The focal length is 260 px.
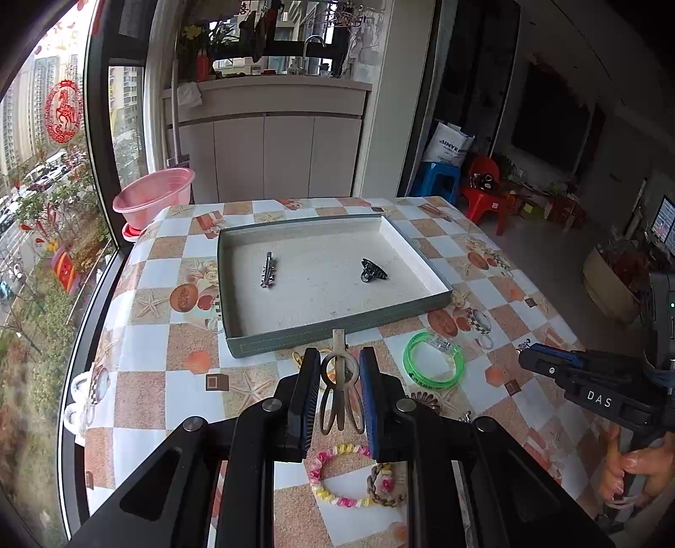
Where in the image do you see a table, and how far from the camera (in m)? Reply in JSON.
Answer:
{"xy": [139, 367], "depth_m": 0.212}

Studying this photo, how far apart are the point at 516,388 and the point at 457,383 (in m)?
0.093

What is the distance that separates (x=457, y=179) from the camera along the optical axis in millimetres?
1649

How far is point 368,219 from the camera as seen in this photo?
0.458 m

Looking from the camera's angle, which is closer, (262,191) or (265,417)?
(265,417)

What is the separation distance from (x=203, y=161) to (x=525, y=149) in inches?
125.30

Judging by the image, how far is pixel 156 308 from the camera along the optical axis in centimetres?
27.3

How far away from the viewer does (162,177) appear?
0.919 meters

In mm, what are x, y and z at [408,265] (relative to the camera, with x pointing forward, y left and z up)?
(415, -111, 37)

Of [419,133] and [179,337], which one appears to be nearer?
[179,337]

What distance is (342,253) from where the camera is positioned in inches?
16.09

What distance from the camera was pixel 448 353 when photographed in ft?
0.965

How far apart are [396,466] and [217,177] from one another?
63.17 inches

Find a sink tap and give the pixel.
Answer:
[303,51]

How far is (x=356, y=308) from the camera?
328mm

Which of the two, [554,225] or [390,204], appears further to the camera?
[554,225]

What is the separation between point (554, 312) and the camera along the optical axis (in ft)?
1.219

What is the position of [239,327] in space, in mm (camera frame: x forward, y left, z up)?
(284, 116, -46)

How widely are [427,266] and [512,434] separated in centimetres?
26.6
